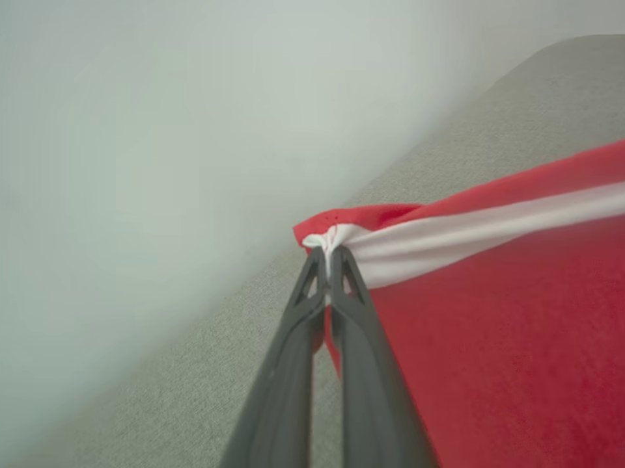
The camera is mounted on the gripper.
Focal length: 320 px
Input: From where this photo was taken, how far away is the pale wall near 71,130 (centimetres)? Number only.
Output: 33.0
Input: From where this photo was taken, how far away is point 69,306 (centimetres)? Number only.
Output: 38.5
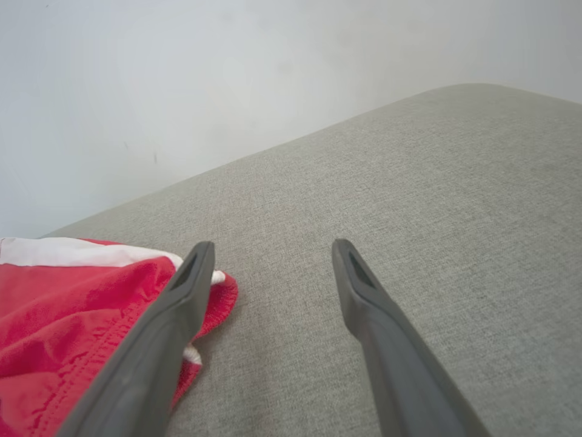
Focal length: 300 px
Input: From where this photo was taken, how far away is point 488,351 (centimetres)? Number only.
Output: 11.8
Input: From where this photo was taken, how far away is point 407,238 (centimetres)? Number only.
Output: 17.8
